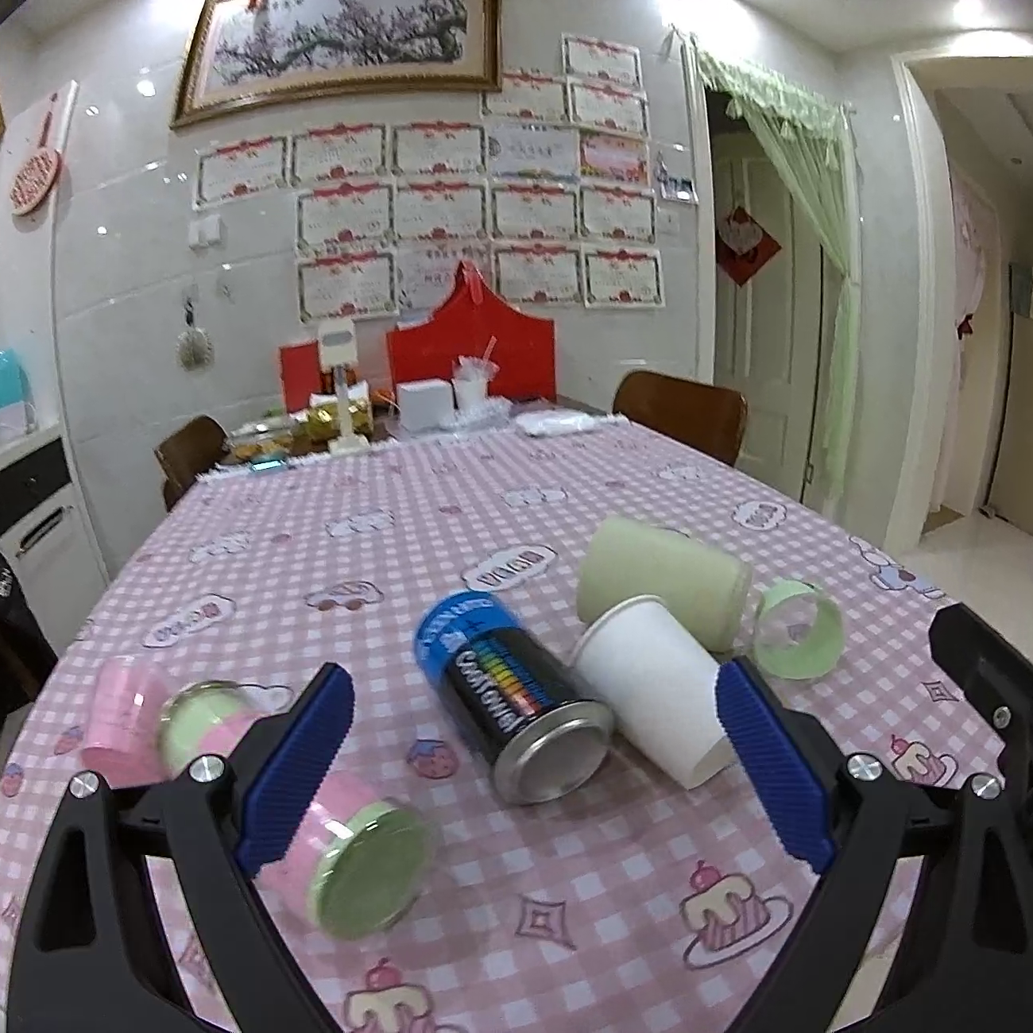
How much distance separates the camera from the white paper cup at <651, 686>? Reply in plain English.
The estimated depth of the white paper cup at <651, 686> from the camera is 22.0 cm.
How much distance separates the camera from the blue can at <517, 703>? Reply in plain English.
The estimated depth of the blue can at <517, 703> from the camera is 20.1 cm.
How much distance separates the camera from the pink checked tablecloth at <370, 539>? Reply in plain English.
The estimated depth of the pink checked tablecloth at <370, 539> from the camera is 49.4 cm.
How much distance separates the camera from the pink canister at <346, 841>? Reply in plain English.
The estimated depth of the pink canister at <346, 841> from the camera is 13.1 cm.
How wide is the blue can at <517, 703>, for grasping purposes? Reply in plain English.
The width across the blue can at <517, 703> works out to 5.9 cm.
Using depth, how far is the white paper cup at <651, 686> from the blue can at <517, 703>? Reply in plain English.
Measured point to point, the white paper cup at <651, 686> and the blue can at <517, 703> are 6.6 cm apart.
